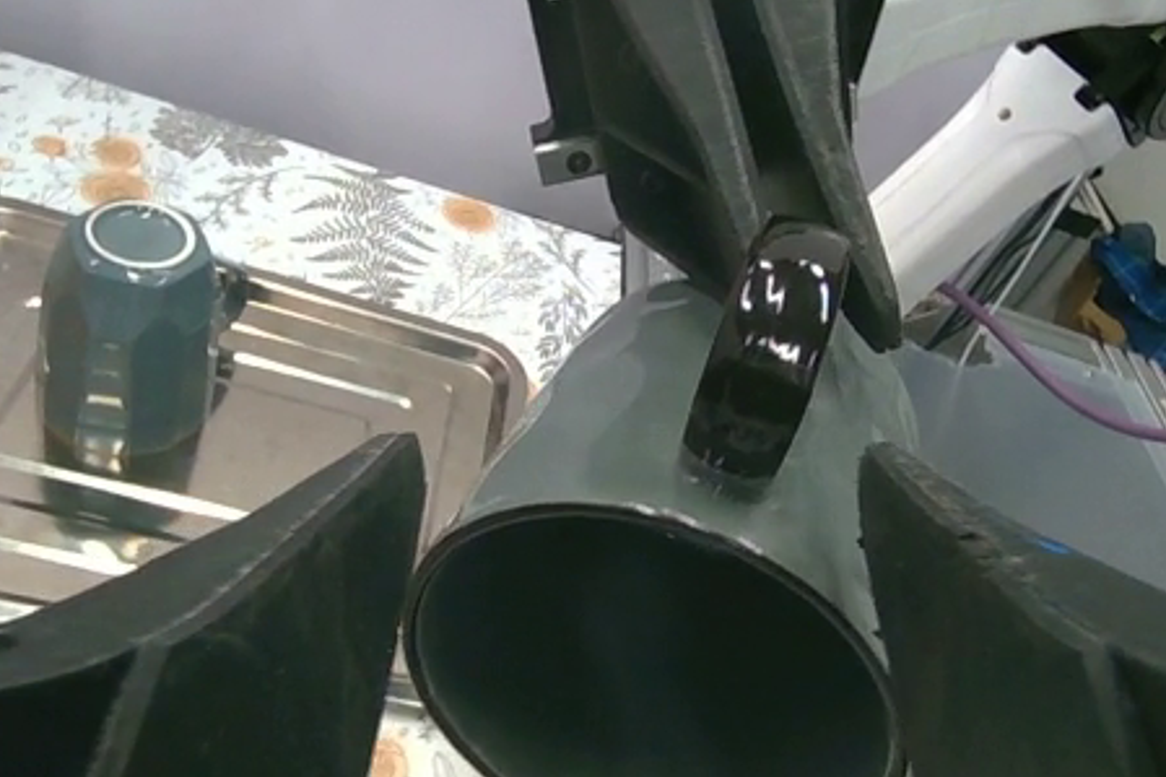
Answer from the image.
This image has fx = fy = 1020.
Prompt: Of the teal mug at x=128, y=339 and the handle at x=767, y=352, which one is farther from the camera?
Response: The teal mug is more distant.

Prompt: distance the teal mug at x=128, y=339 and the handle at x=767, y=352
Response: About 40.9 cm.

